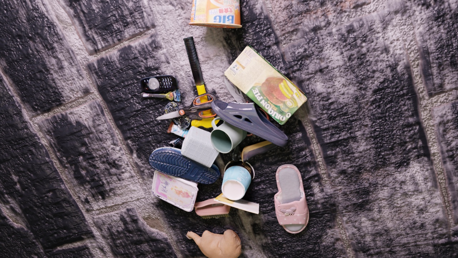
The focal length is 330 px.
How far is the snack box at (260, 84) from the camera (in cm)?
99.6
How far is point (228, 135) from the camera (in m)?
1.01
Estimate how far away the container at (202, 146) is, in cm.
109.7
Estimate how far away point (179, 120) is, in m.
1.10
